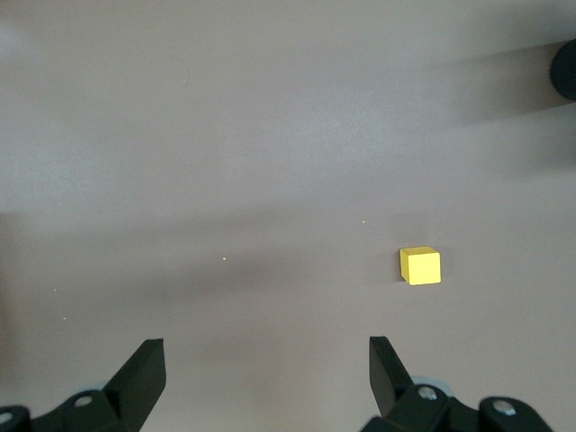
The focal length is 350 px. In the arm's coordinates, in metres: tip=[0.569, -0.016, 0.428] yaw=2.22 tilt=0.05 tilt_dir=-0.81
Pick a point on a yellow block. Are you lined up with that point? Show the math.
Yellow block: at (418, 261)
Going straight down, the gripper lands at: (293, 221)
Offset right in the image: about 0.198 m
Offset up in the image: about -0.060 m
Image right, in the arm's axes = (cos(yaw), sin(yaw)) = (cos(2.22), sin(2.22)) = (-0.605, 0.797)
Image up, in the arm's axes = (-sin(yaw), cos(yaw)) = (-0.797, -0.605)
Move = offset right * image right + offset up * image up = 0.198 * (-0.605, 0.797) + (-0.060) * (-0.797, -0.605) = (-0.072, 0.194) m
New position = tip + move = (0.569, -0.016) + (-0.072, 0.194) = (0.497, 0.178) m
Length of the move = sqrt((-0.072)^2 + 0.194^2) = 0.207 m
Lined up (within 0.02 m)? 0.207 >= 0.02, so no
